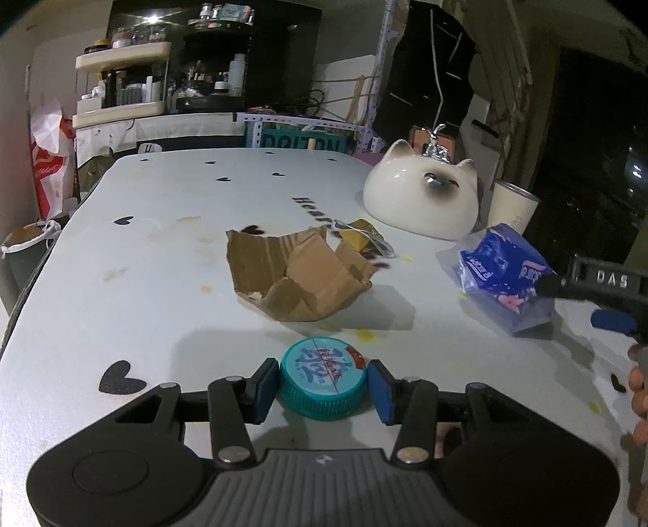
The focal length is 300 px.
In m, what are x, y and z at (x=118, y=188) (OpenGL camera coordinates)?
(-0.349, 0.182, -0.403)

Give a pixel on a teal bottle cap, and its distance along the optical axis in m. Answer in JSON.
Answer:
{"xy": [323, 381], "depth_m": 0.139}

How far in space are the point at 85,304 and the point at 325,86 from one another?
127.3cm

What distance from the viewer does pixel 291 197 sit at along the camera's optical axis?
1.426 feet

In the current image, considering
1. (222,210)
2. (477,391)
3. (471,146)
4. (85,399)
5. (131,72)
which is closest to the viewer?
(477,391)

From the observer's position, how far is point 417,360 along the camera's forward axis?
193 mm

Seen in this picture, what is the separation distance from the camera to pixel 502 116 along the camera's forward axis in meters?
1.177

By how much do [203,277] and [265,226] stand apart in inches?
4.87

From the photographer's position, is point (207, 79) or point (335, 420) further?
point (207, 79)

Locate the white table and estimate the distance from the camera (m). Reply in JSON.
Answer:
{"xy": [122, 292], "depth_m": 0.199}

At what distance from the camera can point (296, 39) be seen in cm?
97.5

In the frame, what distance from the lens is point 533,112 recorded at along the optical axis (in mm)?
1590

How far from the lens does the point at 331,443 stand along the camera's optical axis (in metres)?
0.135

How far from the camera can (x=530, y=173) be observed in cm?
180.9

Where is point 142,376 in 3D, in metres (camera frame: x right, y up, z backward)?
(-0.102, -0.045, -0.145)

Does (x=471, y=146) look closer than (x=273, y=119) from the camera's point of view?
No

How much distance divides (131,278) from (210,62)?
0.946m

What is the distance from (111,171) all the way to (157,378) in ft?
1.973

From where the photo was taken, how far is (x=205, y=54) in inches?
27.62
